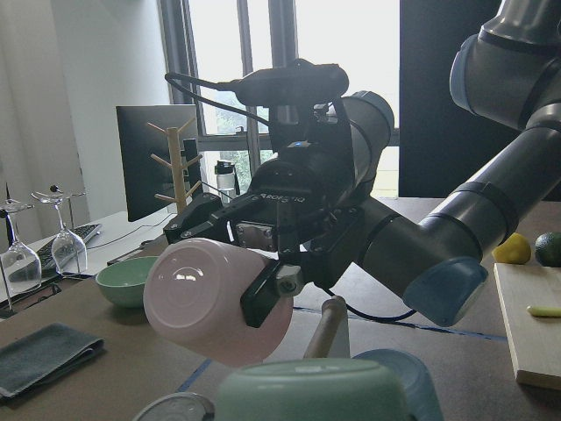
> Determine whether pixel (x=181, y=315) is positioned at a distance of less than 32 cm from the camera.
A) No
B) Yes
B) Yes
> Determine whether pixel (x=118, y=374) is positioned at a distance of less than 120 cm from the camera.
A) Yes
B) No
A) Yes
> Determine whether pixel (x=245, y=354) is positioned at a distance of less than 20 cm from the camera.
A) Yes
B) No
B) No
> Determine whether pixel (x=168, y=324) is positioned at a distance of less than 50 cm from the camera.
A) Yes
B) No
A) Yes
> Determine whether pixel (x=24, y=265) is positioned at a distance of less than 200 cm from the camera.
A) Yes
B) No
A) Yes
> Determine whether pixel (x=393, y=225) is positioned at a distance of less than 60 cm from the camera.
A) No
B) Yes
B) Yes
